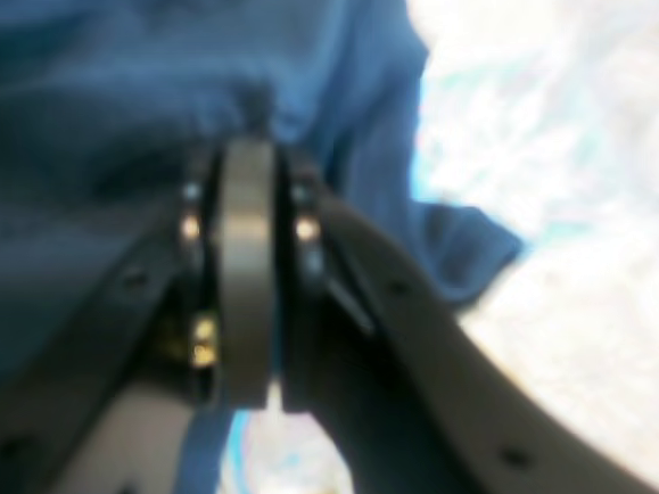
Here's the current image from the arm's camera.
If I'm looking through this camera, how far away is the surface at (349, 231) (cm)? 9.5 cm
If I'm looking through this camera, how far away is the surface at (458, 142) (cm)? 25.5 cm
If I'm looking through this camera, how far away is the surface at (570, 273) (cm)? 24.6 cm
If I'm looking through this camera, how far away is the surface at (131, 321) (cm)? 7.5 cm
